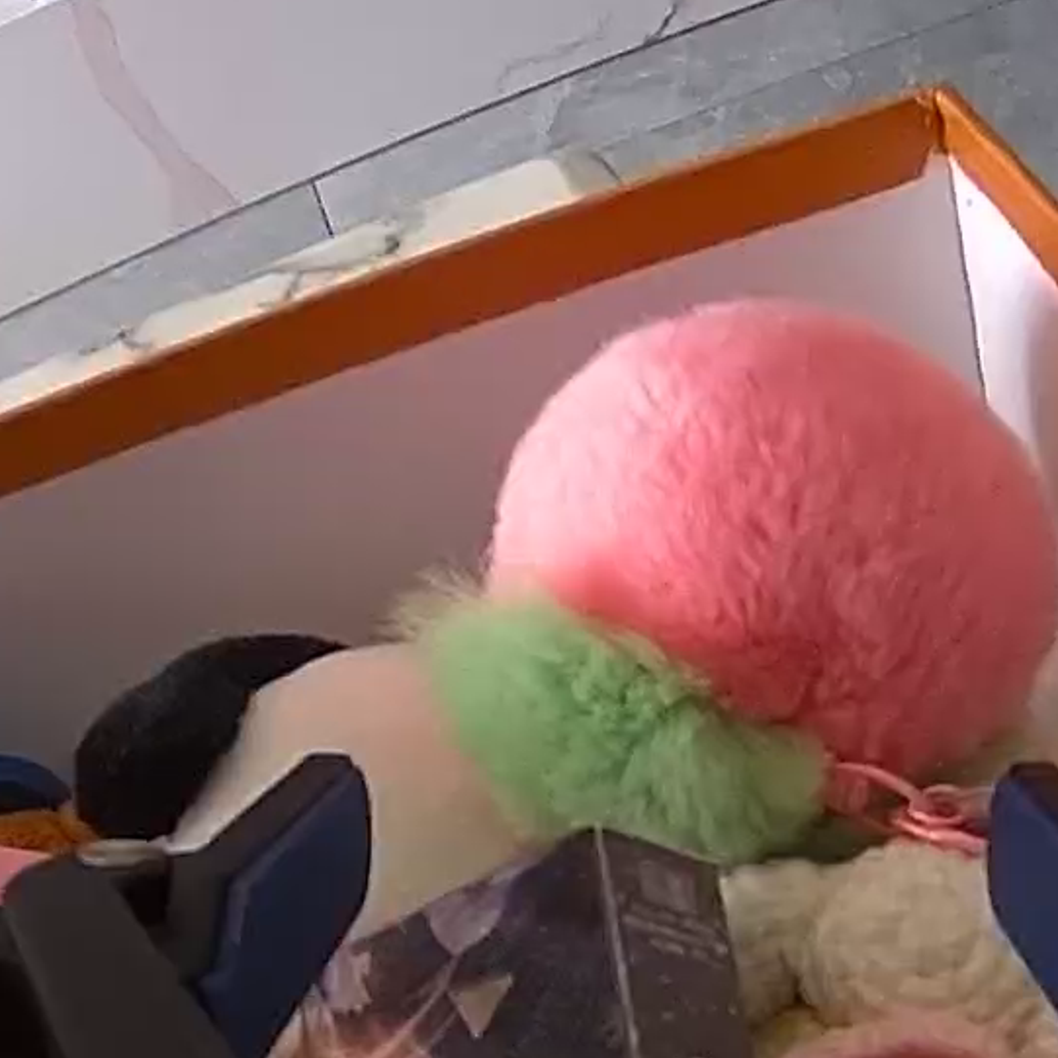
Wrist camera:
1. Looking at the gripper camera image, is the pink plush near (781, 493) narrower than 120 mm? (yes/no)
yes
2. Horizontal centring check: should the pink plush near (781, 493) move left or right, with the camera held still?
left
